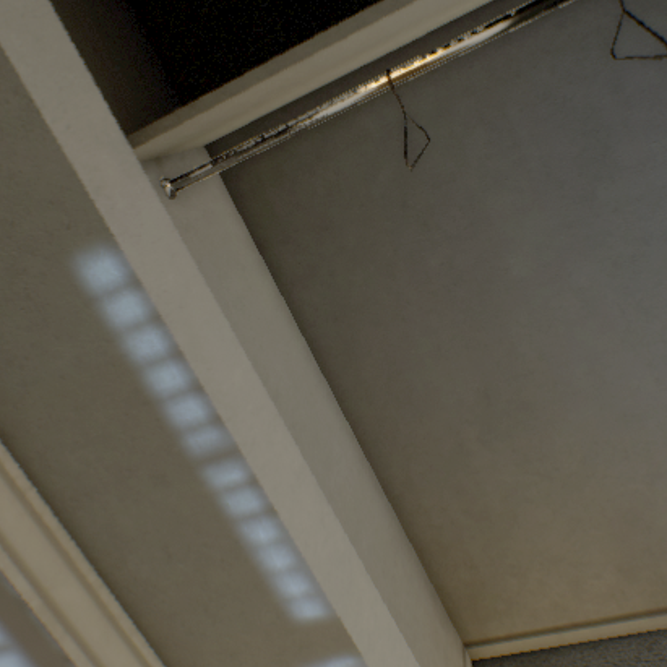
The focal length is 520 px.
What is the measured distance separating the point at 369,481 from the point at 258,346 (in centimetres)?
57

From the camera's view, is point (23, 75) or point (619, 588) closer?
point (23, 75)

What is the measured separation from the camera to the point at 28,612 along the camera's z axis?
71 cm

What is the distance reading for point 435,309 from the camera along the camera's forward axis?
4.24 feet

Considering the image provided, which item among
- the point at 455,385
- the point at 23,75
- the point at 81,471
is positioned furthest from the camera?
the point at 455,385

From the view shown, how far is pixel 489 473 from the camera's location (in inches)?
58.3

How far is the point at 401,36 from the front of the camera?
2.90 feet

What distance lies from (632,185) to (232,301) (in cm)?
91

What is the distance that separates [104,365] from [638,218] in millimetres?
1102

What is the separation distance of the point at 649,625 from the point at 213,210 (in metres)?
1.72

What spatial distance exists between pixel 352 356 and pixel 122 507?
746mm

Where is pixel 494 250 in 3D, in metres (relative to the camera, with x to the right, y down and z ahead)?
(0.38, -0.20, 1.20)

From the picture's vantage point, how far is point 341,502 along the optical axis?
4.25 feet

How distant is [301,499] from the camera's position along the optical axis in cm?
77

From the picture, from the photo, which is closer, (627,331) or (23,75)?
(23,75)

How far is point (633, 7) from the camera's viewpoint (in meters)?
0.93

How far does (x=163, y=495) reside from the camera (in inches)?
28.9

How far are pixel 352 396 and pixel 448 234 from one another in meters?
0.52

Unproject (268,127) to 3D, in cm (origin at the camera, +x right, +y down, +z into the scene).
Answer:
(-15, -49, 117)

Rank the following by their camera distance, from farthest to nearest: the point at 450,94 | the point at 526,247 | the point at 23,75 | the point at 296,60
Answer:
the point at 526,247
the point at 450,94
the point at 296,60
the point at 23,75

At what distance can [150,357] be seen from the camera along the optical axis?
639 mm

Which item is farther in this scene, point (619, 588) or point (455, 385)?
point (619, 588)

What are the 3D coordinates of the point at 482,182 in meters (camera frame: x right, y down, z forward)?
(0.34, -0.35, 1.13)
